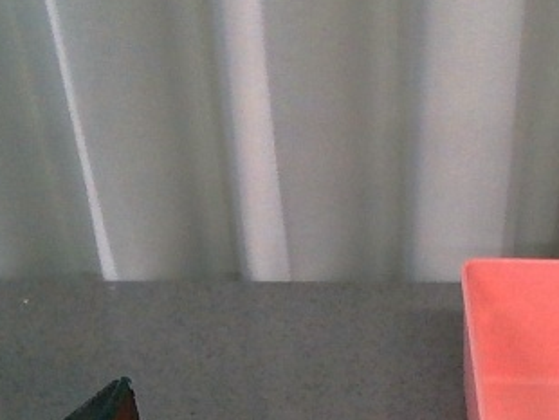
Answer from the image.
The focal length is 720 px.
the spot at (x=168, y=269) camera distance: 72.2 cm
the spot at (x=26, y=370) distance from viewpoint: 59.2 cm
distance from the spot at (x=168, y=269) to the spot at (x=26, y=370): 17.4 cm
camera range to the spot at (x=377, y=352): 57.7 cm
